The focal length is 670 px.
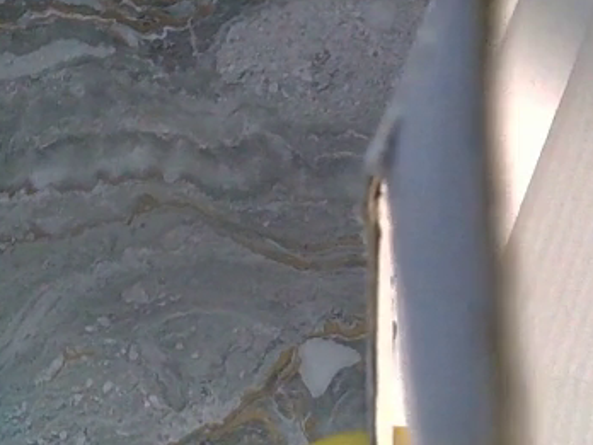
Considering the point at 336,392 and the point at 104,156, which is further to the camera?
the point at 104,156

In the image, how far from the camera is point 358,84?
0.796ft

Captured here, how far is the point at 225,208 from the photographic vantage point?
25.1 cm

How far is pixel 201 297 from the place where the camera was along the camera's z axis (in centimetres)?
24.8

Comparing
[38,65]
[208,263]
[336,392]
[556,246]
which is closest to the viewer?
[556,246]

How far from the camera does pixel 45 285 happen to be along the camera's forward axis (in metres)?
0.27

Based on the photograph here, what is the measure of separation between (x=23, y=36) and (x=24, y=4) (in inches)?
0.56

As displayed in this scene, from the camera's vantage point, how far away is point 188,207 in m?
0.26

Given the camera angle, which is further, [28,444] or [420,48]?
[28,444]

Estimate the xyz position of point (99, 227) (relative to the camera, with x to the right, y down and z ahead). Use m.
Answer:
(-0.075, 0.002, 0.264)

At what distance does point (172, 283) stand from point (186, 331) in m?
0.02

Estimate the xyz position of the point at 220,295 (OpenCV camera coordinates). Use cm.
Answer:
(-2.7, 2.6, 24.6)

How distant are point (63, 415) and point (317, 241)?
115 millimetres

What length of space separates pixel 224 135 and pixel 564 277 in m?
0.13

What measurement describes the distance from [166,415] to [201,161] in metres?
0.09

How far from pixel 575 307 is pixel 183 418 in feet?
0.46

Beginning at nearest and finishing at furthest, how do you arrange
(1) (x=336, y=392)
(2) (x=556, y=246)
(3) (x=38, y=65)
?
(2) (x=556, y=246), (1) (x=336, y=392), (3) (x=38, y=65)

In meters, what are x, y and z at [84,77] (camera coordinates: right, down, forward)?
(-0.084, -0.058, 0.276)

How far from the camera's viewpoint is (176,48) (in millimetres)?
266

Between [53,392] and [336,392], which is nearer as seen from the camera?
[336,392]

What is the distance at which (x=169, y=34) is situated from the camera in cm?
26.8

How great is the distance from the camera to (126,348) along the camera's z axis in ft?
0.83

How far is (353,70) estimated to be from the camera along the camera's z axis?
0.800 feet
